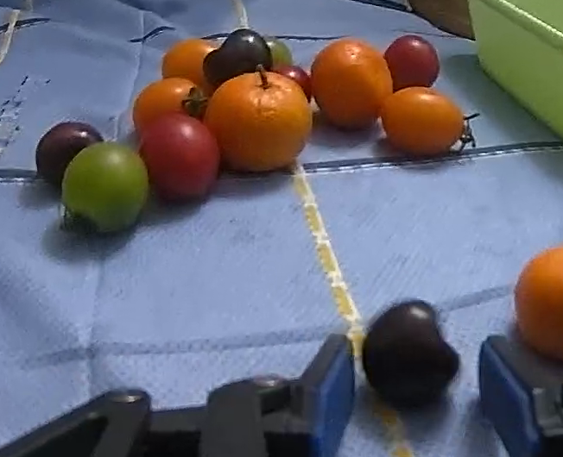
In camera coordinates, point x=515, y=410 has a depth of 4.4 inches.
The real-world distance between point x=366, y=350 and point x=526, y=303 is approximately 2.0 inches.
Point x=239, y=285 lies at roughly 7.6 inches from the camera.
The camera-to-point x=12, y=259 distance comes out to 7.6 inches.
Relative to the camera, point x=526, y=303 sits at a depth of 6.6 inches.
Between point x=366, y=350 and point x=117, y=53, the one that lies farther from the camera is point x=117, y=53.
